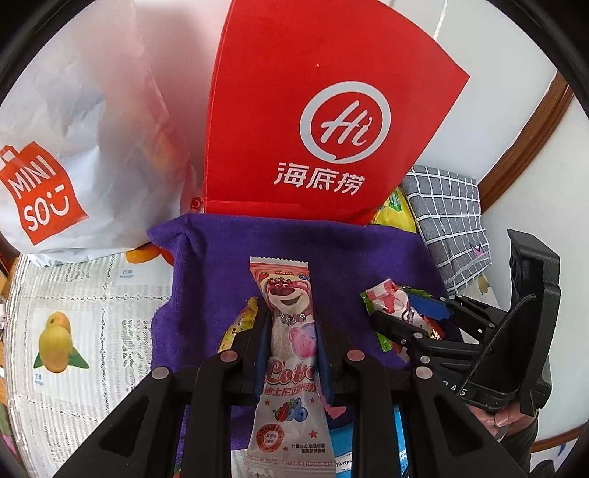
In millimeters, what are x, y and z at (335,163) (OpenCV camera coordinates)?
(43, -88, 201)

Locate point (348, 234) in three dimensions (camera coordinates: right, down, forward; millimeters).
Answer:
(71, -26, 273)

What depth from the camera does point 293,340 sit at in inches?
3.80

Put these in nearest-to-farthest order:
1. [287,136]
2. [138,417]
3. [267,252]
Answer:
[138,417] → [287,136] → [267,252]

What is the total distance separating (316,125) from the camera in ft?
0.532

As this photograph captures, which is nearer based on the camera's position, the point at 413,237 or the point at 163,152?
the point at 163,152

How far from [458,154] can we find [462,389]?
1.560ft

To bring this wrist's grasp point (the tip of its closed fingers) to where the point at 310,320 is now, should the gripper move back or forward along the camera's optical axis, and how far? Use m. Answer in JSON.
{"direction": "back", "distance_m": 0.025}

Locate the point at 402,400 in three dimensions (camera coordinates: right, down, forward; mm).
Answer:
(40, 52, 61)

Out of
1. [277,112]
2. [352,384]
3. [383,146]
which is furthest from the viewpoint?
[383,146]

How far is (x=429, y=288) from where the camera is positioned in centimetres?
27.6

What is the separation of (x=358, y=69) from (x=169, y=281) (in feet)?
0.819

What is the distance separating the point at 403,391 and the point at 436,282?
0.273 meters

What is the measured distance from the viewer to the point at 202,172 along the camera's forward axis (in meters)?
0.262

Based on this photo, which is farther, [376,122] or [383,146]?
[383,146]

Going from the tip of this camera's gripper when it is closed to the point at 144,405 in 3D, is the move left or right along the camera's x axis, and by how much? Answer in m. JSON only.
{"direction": "left", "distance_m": 0.047}

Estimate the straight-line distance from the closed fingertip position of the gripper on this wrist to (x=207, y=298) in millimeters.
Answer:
104

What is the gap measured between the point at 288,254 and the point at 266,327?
15.9cm

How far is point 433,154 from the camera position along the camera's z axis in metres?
0.346

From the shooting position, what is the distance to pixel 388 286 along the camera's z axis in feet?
0.640

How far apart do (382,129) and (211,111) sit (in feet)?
0.486

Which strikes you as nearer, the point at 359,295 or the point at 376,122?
the point at 376,122

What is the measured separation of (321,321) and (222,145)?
0.151m

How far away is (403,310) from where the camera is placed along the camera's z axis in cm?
17.6

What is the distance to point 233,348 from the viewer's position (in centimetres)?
8.6

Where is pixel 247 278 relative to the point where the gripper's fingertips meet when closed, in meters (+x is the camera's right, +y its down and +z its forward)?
(-0.044, -0.011, 0.097)

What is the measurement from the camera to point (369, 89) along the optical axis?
5.36 inches
